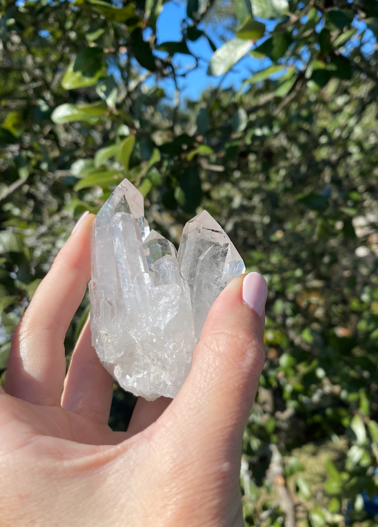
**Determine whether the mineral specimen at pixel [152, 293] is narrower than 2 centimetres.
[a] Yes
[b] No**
[b] No

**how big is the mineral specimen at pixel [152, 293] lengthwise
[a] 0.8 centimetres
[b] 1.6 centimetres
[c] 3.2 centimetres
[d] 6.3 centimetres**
[d] 6.3 centimetres

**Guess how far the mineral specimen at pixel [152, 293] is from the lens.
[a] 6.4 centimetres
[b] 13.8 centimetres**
[b] 13.8 centimetres

